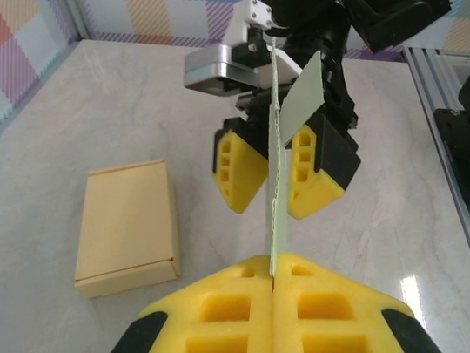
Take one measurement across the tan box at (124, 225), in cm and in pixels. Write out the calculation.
True size ≈ 15.5 cm
Endpoints: (122, 166), (128, 288)
Size in the image = √((128 − 122)² + (288 − 166)²) = 122 px
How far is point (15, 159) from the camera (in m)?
0.512
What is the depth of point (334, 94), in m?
0.246
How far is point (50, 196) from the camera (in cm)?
46.9
